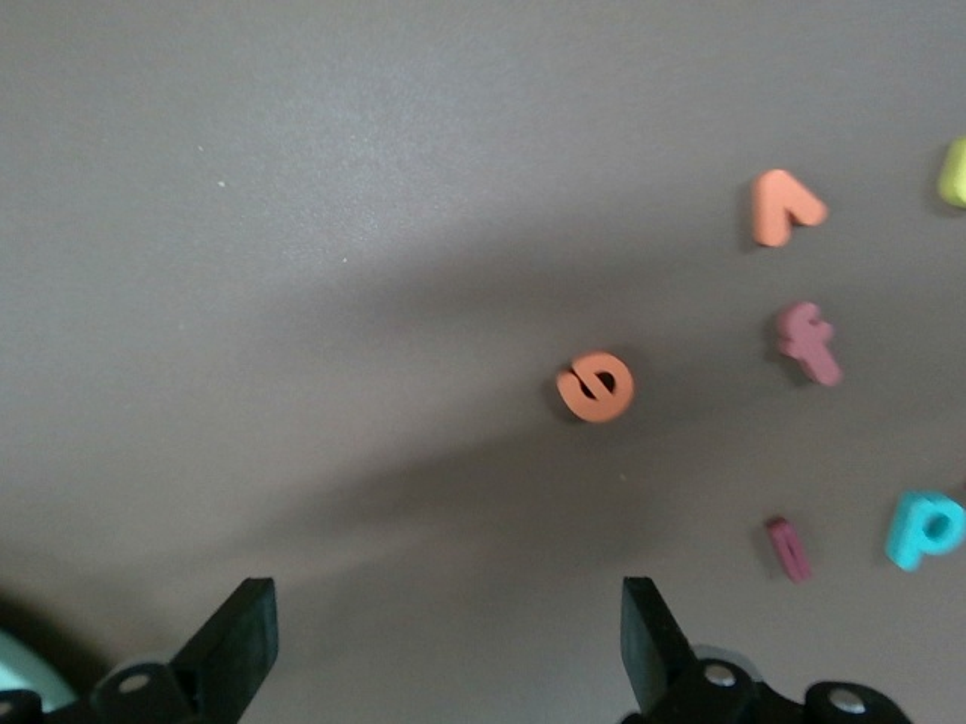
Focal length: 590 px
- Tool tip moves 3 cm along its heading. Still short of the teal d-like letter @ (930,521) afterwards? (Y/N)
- Y.
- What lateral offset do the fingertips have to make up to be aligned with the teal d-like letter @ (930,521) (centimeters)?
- 19.2 cm to the right.
